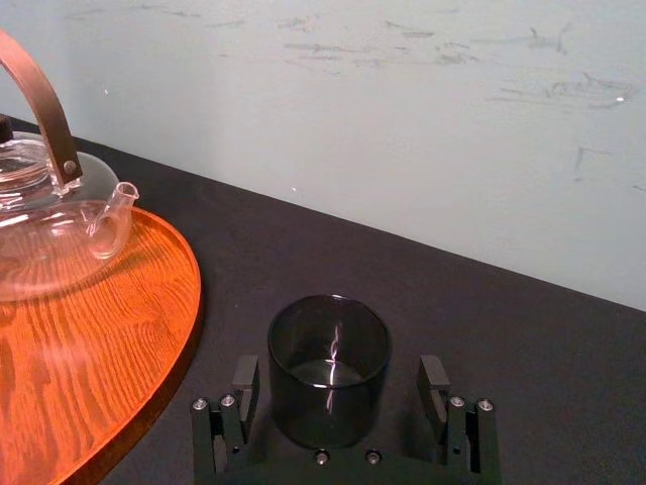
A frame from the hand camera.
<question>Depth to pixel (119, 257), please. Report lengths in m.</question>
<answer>Around 0.349 metres.</answer>
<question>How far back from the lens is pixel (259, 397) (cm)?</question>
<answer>Around 24.6 centimetres.</answer>
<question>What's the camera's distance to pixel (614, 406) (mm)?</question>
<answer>Around 250 millimetres.</answer>
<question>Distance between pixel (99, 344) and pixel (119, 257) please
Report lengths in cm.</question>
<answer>Around 10.2 centimetres.</answer>
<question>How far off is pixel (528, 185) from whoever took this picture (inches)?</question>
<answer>Around 13.1 inches.</answer>
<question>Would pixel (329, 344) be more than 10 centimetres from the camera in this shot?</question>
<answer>Yep.</answer>
